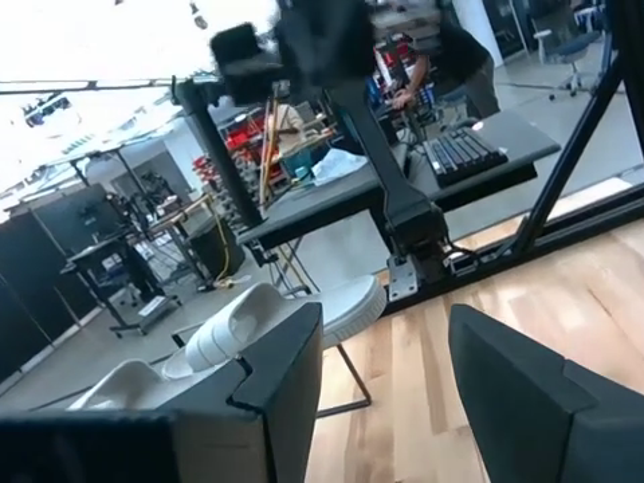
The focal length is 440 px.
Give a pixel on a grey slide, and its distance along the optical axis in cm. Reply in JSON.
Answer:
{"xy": [236, 334], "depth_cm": 43.0}

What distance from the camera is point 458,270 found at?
70.2cm

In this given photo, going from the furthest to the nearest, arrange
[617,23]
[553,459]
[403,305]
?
[403,305] → [617,23] → [553,459]

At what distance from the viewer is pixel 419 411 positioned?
1.599 feet

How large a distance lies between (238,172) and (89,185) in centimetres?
406.0

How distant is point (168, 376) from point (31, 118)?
16.253 feet

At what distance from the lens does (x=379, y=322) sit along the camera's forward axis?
70.5cm

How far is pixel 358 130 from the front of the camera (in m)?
0.671

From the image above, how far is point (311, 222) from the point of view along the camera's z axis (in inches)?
41.91

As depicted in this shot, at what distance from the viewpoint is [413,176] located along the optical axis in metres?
1.096

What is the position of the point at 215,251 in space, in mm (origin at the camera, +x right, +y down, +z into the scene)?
(-992, 95, 4142)

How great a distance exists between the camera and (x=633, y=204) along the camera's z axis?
2.019 feet

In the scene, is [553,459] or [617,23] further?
[617,23]

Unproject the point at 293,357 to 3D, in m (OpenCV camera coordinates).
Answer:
(-0.005, 0.020, 0.075)

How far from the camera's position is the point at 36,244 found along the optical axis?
445.1 cm

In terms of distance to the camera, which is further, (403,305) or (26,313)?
(26,313)

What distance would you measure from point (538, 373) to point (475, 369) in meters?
0.020

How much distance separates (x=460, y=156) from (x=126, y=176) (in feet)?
14.278
